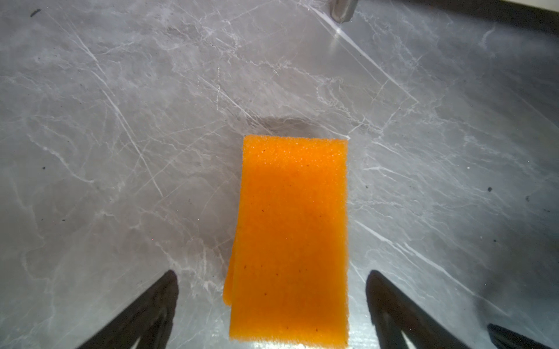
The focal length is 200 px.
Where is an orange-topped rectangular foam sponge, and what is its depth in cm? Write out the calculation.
Location: (288, 297)
Edges: (235, 238), (347, 244)
Size in pixels = √((347 − 235)² + (244 − 238)²) = 112 px
Real size ≈ 7.0 cm
Depth = focal length × real size ÷ size in pixels = 200 × 7.0 ÷ 112 = 12.5 cm
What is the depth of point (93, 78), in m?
0.194
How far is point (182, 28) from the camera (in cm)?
19.9
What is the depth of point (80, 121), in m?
0.187
